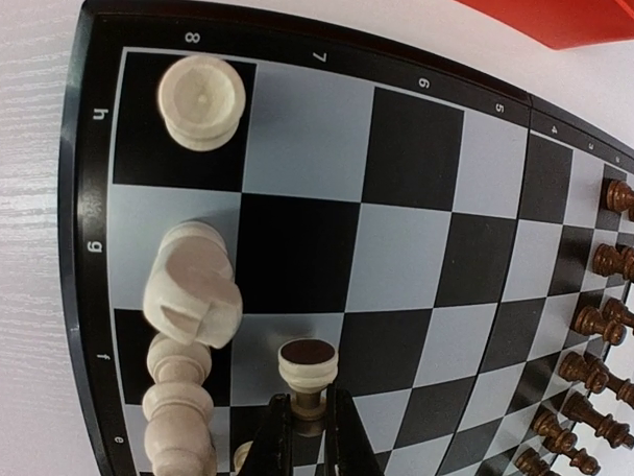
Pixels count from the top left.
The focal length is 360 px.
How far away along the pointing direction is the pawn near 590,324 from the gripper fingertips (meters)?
0.038
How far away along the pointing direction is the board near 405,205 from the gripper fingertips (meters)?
0.031
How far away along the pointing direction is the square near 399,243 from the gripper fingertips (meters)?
0.027
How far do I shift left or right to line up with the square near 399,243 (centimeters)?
right 2.7
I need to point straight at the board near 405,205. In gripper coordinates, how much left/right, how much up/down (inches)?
right 1.1; up 1.9
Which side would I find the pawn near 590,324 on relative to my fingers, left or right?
right
